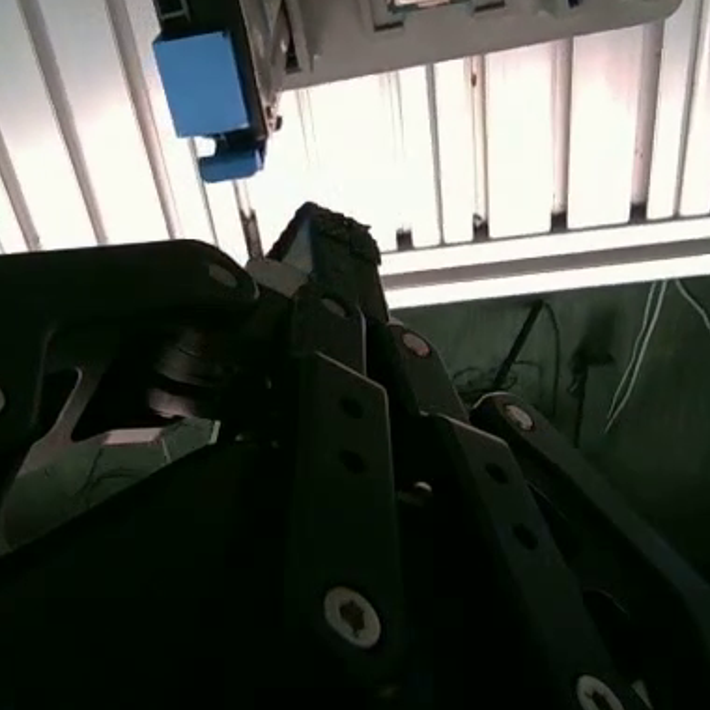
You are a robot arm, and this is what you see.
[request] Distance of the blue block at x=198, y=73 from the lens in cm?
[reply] 19.3 centimetres
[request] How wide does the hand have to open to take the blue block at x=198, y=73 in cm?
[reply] 2.0 centimetres
